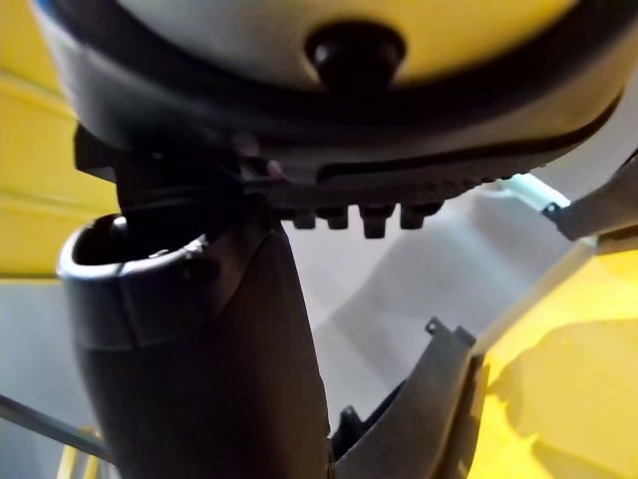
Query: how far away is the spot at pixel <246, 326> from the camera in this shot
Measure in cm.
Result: Depth: 6.2 centimetres.
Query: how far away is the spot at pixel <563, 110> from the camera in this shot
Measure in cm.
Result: Depth: 5.8 centimetres.
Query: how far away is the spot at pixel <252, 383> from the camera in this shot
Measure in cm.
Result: Depth: 6.1 centimetres.
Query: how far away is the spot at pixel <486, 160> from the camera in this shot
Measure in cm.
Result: Depth: 6.7 centimetres.
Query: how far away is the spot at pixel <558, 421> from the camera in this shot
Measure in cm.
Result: Depth: 10.6 centimetres.
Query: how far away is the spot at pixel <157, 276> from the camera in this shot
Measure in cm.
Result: Depth: 5.5 centimetres.
